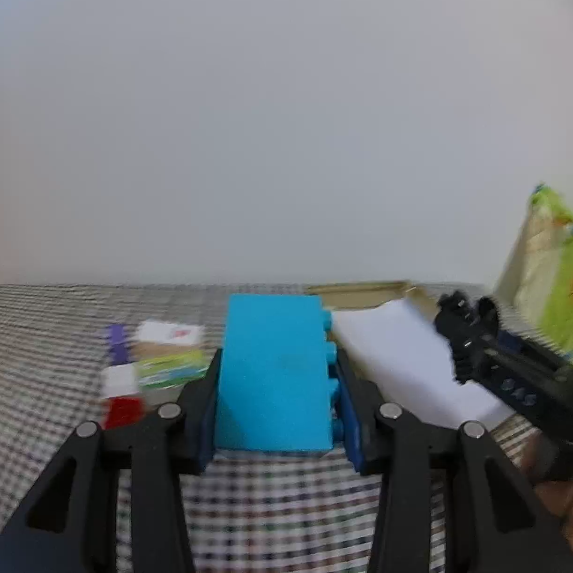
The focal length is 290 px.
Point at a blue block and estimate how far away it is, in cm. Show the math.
Location: (274, 388)
Edge pixels: (221, 371), (328, 374)
Apparent size = √((328 - 221)² + (374 - 371)²) = 107 px
Real size ≈ 3.7 cm
Distance = focal length × real size / apparent size = 290 × 3.7 / 107 = 10.0 cm
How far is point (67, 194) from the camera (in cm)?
38.2
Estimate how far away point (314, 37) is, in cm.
32.7
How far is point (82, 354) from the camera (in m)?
0.280
